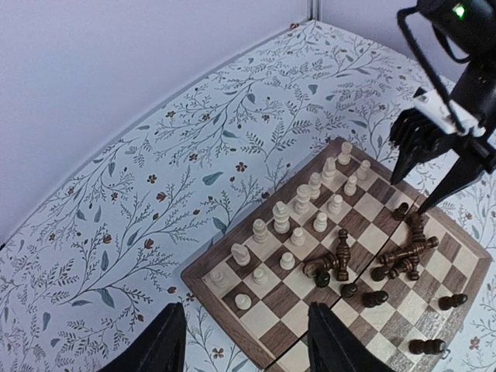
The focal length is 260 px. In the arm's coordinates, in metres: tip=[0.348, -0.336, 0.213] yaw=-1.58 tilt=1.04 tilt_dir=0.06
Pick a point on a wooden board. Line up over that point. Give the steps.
Wooden board: at (269, 331)
Going straight down, the gripper lands at: (267, 329)
Gap right in the picture ≈ 0.001 m
Gap up in the picture ≈ -0.002 m
Picture right, in the arm's axes = (cos(yaw), sin(yaw)) = (cos(-1.58), sin(-1.58)) = (-0.009, -1.000)
Picture up, in the arm's axes = (-sin(yaw), cos(yaw)) = (1.000, -0.009)
Move = gap right * picture right + gap up * picture up = 0.001 * (-0.009, -1.000) + (-0.002) * (1.000, -0.009) = (-0.002, -0.001) m
New position = tip + move = (0.348, -0.336) + (-0.002, -0.001) = (0.346, -0.337) m
Length of the move = sqrt((-0.002)^2 + (-0.001)^2) = 0.002 m
Already lined up (within 0.02 m)? 0.002 < 0.02, so yes
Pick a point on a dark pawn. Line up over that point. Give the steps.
Dark pawn: at (373, 298)
Going straight down, the gripper lands at: (267, 329)
Gap right in the picture ≈ 0.107 m
Gap up in the picture ≈ 0.019 m
Picture right, in the arm's axes = (cos(yaw), sin(yaw)) = (cos(-1.58), sin(-1.58)) = (-0.009, -1.000)
Picture up, in the arm's axes = (-sin(yaw), cos(yaw)) = (1.000, -0.009)
Move = gap right * picture right + gap up * picture up = 0.107 * (-0.009, -1.000) + 0.019 * (1.000, -0.009) = (0.018, -0.107) m
New position = tip + move = (0.348, -0.336) + (0.018, -0.107) = (0.366, -0.443) m
Length of the move = sqrt(0.018^2 + (-0.107)^2) = 0.109 m
Already lined up (within 0.02 m)? 0.109 >= 0.02, so no
